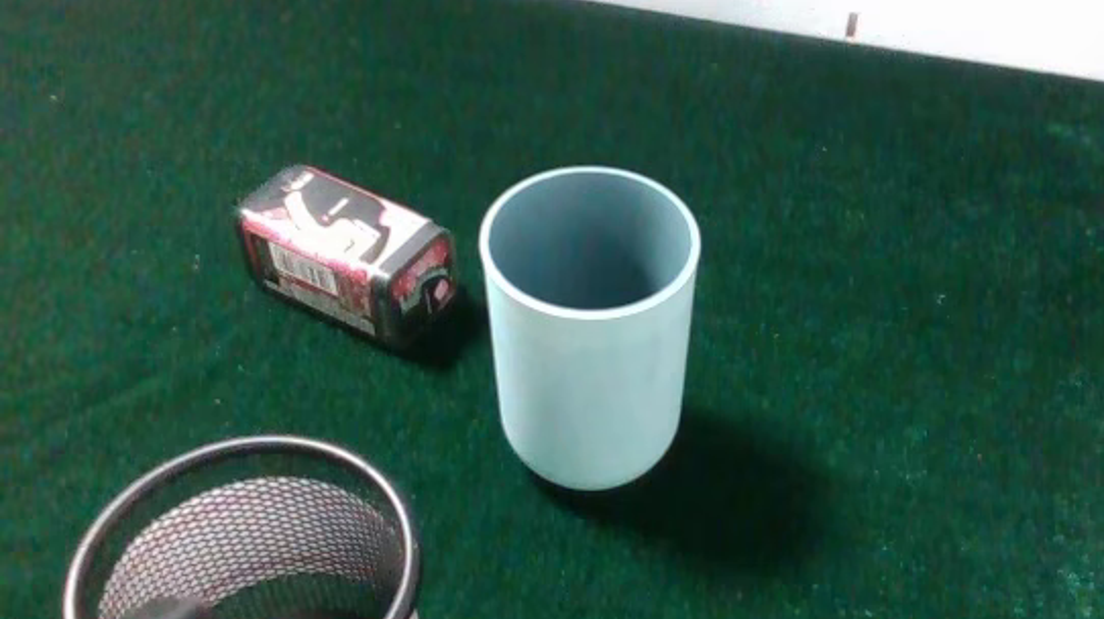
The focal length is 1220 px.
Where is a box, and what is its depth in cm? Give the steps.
Pixel: (337, 249)
Endpoints: (242, 205), (448, 301)
Apparent size = sqrt((448 - 242)**2 + (301 - 205)**2) = 227 px
Real size ~ 9.0 cm
Distance from the camera = focal length * real size / apparent size = 1220 * 9.0 / 227 = 48.4 cm
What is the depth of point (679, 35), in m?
0.664
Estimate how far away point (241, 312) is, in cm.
51.5
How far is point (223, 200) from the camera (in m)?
0.562
